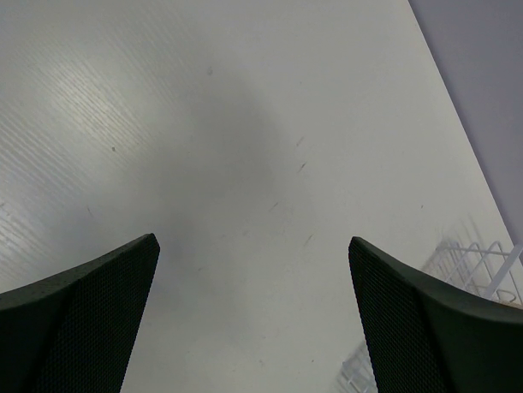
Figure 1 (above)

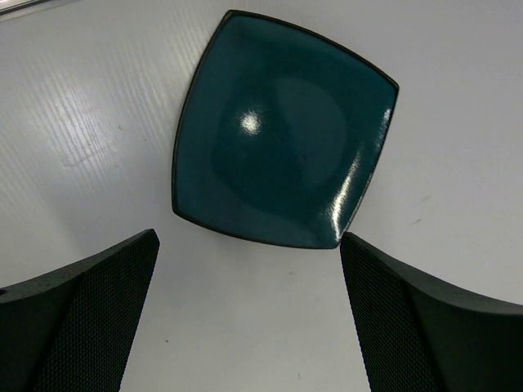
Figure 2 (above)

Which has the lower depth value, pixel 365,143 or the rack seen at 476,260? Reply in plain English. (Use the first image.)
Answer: Pixel 365,143, I think.
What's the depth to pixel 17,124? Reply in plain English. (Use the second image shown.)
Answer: Roughly 9 in.
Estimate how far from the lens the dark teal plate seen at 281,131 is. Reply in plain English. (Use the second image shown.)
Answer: It's about 11 in away.
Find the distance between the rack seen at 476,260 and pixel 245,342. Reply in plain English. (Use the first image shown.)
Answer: About 17 in, straight-line.
